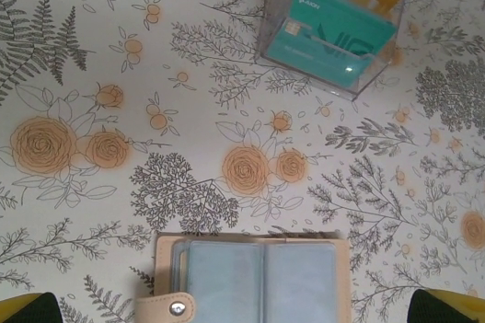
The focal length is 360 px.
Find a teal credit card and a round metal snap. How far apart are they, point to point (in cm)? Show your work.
Teal credit card: pixel (330, 38), depth ≈ 29.6 cm
Round metal snap: pixel (178, 307), depth ≈ 22.9 cm
Offset in the image plane ≈ 23.1 cm
Depth offset = 29.6 - 22.9 = 6.7 cm
Distance = √(offset in the image plane² + depth offset²) = √(23.1² + 6.7²) = 24.1 cm
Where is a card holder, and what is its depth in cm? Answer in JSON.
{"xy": [261, 305], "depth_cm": 26.6}
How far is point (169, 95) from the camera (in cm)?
27.6
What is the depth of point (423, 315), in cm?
8.6
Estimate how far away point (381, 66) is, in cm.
35.3
